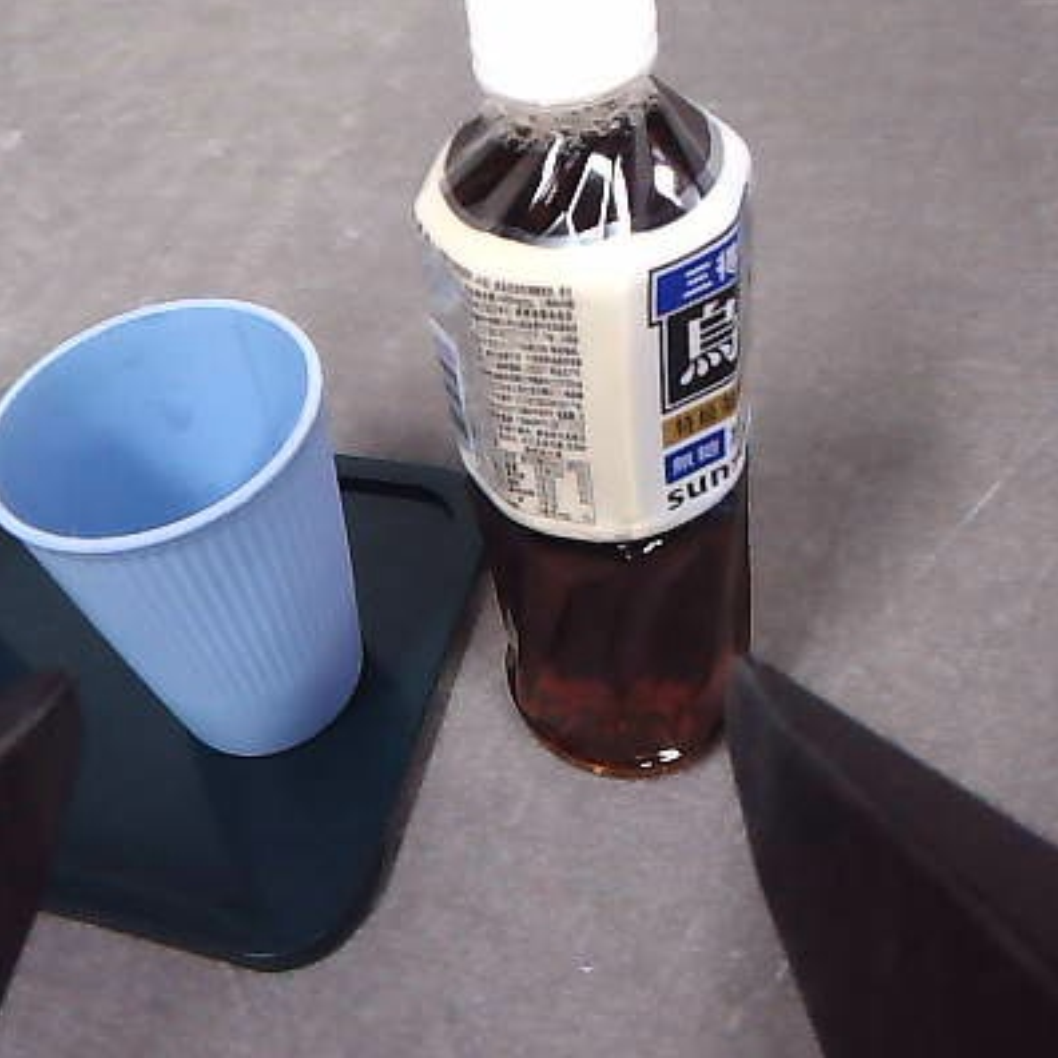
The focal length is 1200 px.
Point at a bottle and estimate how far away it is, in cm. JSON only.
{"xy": [578, 209], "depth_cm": 19.9}
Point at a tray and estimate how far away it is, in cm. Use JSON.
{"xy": [204, 850], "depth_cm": 31.3}
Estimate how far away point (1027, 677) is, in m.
0.313
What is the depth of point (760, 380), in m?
0.403
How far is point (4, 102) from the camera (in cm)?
63.4
